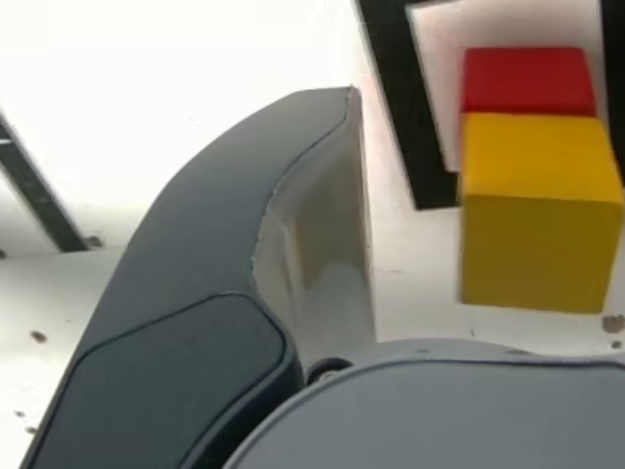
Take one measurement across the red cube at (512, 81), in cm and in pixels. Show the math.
Actual size ≈ 3.9 cm
Opposite edges: (462, 81), (590, 81)
Size in pixels = 590 - 462 = 128 px
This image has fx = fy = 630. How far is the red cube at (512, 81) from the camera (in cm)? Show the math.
Depth = focal length × actual size / size in pixels = 630 × 3.9 / 128 = 19.2 cm
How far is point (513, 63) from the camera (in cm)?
20.8
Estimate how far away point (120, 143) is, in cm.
27.3
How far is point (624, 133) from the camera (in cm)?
22.9
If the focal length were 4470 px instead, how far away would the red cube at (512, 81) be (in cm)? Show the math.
Depth = focal length × actual size / size in pixels = 4470 × 3.9 / 128 = 136.2 cm
